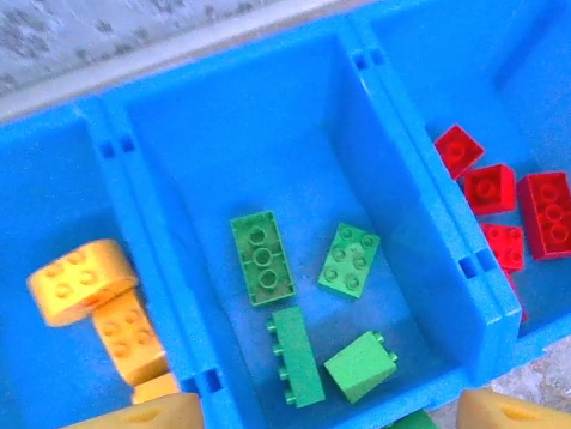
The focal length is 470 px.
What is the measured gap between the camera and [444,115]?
0.39m

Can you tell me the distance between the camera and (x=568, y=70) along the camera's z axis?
0.31 m

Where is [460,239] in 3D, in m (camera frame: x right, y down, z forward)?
(0.093, 0.013, 0.244)

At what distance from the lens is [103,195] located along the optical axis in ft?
1.15

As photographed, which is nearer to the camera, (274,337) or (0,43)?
(274,337)

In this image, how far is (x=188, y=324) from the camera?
23.3 centimetres

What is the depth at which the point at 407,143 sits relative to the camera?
262 millimetres

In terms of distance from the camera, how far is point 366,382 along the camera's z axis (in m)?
0.29

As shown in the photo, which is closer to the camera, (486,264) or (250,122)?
(486,264)

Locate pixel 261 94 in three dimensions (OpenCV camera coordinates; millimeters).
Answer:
(-15, -78, 312)

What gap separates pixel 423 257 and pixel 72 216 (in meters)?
0.25

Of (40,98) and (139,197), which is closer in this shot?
(139,197)

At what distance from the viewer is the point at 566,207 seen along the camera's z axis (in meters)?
0.34

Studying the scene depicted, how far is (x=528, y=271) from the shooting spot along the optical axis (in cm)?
34.6

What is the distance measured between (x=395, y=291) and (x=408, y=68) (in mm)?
168

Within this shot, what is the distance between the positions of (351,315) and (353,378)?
0.177 ft

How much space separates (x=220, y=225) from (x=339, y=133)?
0.11 metres
